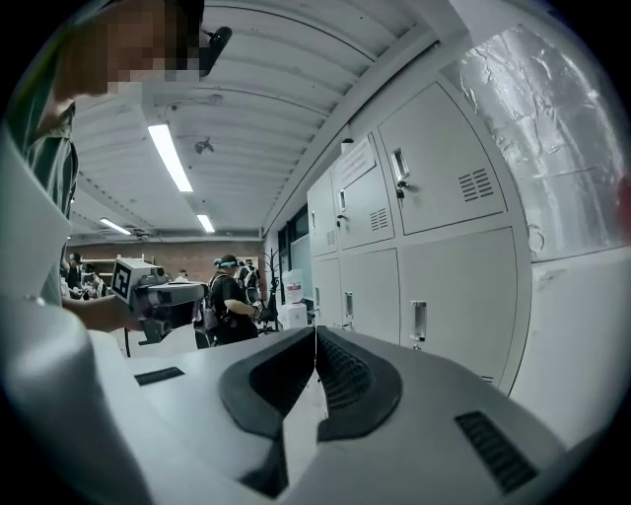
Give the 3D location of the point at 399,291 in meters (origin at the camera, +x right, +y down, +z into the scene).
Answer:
(0.241, 0.109, 0.392)

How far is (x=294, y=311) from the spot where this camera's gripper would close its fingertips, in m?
1.97

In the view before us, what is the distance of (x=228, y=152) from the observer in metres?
1.55

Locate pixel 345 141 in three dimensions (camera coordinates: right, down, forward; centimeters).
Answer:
(14.3, -55.4, 62.5)

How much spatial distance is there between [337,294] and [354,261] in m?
0.19

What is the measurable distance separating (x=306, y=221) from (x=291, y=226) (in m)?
0.65

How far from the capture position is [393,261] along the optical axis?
1.355ft

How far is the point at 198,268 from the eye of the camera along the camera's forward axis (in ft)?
11.45

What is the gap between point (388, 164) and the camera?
407 mm

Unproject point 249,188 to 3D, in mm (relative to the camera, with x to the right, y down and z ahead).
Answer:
(-1235, -1210, 2506)

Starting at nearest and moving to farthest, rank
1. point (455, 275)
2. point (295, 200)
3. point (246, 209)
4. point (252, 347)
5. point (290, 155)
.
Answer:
point (252, 347), point (455, 275), point (290, 155), point (295, 200), point (246, 209)

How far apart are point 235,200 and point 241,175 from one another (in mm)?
931

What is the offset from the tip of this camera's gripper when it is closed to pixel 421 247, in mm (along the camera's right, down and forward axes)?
(276, -71, 229)

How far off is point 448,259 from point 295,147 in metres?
2.06

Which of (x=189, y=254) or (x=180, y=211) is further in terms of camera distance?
(x=189, y=254)

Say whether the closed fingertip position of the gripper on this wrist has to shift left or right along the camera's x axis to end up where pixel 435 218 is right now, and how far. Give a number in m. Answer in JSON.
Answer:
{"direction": "right", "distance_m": 0.296}

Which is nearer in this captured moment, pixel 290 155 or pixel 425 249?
pixel 425 249

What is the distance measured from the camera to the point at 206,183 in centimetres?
205.3

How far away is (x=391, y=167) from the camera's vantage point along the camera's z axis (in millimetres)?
398

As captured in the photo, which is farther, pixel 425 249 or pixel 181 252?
pixel 181 252

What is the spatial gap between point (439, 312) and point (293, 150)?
2.18 m

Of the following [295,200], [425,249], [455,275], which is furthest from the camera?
[295,200]

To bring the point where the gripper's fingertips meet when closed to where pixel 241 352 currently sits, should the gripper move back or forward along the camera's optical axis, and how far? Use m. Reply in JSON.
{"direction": "back", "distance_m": 0.042}

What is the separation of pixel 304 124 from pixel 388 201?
161.1 centimetres

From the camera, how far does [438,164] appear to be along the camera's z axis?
27.5 centimetres

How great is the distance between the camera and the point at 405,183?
13.91 inches

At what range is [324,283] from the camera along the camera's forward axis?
2.517ft
